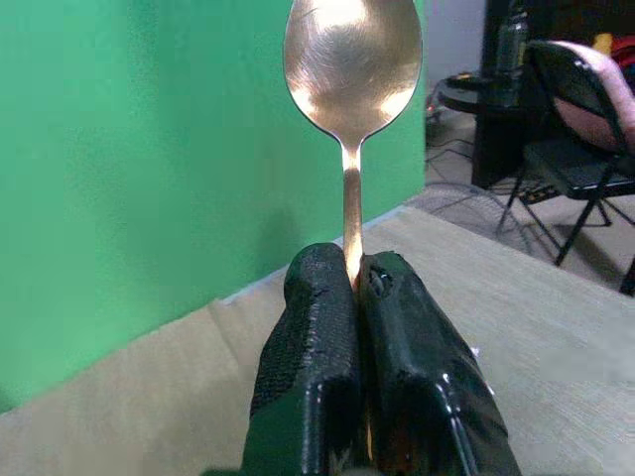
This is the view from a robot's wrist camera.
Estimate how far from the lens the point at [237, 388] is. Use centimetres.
27.4
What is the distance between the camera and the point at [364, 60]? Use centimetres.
12.0
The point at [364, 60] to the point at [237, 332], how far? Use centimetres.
24.4
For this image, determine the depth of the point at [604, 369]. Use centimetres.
24.2
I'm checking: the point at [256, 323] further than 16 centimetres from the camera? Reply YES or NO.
YES
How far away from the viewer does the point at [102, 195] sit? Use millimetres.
249
